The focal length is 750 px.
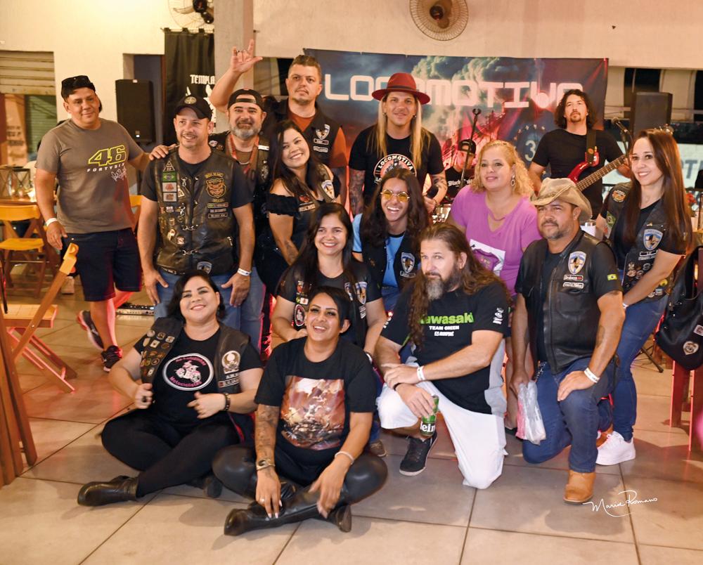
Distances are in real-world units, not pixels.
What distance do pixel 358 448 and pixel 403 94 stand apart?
2.32 m

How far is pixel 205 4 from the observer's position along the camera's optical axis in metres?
9.07

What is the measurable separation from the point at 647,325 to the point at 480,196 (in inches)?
42.8

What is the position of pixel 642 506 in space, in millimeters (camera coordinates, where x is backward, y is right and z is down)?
(-3281, 1268, 974)

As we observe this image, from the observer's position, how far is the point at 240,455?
315 centimetres

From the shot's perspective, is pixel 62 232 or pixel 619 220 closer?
pixel 619 220

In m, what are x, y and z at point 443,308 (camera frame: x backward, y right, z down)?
(-3.49, 0.42, 0.12)

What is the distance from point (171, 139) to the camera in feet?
29.0

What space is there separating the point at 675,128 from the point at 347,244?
6.86 meters

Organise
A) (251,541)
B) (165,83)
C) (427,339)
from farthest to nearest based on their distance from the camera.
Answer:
(165,83) → (427,339) → (251,541)

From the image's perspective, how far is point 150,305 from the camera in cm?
698

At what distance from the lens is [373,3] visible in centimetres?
887

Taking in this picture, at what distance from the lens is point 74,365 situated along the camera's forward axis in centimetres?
521

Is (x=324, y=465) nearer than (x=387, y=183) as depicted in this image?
Yes

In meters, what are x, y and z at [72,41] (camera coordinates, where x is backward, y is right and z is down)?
(-9.66, -3.58, -3.09)

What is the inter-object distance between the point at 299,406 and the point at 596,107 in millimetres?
6206

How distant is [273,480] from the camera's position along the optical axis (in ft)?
9.95

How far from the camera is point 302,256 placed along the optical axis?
12.5 ft

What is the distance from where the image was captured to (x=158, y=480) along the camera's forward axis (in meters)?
3.23

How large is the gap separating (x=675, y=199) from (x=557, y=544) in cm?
177

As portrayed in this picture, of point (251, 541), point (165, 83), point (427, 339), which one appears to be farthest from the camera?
point (165, 83)

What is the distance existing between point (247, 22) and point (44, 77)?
4.20 meters

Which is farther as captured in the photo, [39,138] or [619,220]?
[39,138]
